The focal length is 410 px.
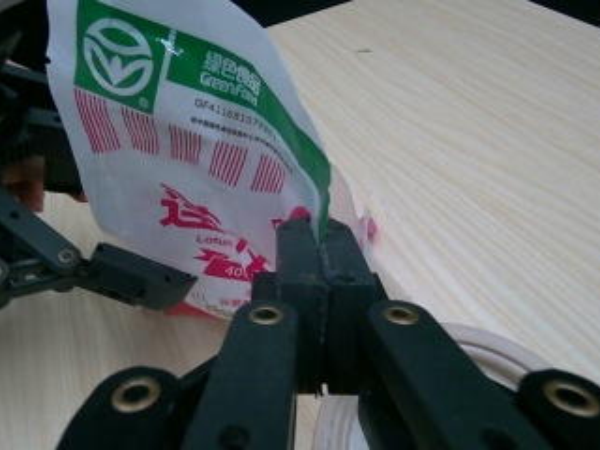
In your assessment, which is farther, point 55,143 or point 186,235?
point 55,143

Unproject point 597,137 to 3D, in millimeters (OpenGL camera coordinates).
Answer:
(228, 67, -326)

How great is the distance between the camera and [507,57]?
1.335ft

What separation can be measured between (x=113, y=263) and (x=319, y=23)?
0.412 metres

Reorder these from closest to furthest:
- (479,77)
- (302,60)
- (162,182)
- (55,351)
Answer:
(162,182) < (55,351) < (479,77) < (302,60)

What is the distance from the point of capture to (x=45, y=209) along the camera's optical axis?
0.294 m

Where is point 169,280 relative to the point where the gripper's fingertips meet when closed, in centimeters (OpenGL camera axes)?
(-5.4, -1.6, -4.8)

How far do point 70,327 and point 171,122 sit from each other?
7.65 inches

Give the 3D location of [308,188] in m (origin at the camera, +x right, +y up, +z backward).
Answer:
(0.002, 0.009, -0.096)

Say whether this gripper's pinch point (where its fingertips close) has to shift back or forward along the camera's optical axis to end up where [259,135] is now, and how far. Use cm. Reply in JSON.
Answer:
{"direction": "back", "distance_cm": 2.3}

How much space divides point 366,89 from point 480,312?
0.758ft

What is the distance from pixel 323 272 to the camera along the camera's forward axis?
3.24 inches

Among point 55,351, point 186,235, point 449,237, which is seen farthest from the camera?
point 449,237

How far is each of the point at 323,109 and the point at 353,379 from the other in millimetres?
310

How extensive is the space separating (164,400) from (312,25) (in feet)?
1.593

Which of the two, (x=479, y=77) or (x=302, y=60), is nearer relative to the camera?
(x=479, y=77)

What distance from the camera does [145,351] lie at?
0.729 feet

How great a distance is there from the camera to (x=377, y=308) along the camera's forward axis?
75 millimetres

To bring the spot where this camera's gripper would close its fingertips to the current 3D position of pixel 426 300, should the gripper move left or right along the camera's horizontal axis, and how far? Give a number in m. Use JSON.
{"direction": "right", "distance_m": 0.070}

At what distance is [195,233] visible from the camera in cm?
13.6

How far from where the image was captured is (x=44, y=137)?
167 mm

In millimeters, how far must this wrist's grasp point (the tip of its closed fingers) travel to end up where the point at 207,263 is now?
55

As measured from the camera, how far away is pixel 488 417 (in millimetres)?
51

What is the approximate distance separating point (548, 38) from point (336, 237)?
0.452 metres

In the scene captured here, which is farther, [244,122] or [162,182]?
[162,182]

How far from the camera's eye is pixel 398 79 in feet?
1.270

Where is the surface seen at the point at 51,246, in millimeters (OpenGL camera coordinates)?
(-85, -7, -135)
